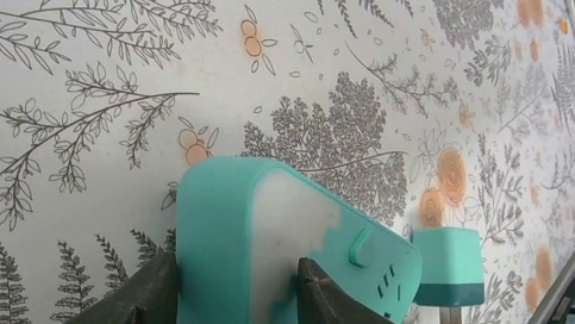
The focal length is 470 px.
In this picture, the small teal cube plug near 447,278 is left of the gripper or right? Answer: Right, as far as I can tell.
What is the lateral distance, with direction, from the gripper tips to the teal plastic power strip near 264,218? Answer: Close to 0.009 m to the right.
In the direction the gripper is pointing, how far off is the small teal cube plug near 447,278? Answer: Something like 0.055 m.
